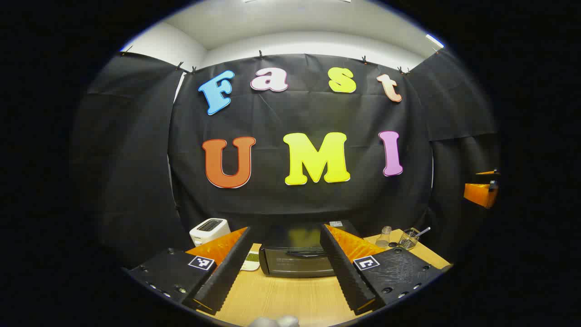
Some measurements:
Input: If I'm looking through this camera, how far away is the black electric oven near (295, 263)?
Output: 34.7 centimetres
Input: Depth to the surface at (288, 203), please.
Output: 68.5 centimetres
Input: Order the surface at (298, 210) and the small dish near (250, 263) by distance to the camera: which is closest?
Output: The small dish near (250, 263)
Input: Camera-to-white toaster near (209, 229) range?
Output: 49.1 centimetres
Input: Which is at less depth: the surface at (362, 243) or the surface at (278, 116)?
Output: The surface at (362, 243)
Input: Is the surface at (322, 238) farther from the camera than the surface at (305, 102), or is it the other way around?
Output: The surface at (305, 102)
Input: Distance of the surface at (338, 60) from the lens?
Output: 71.4 centimetres
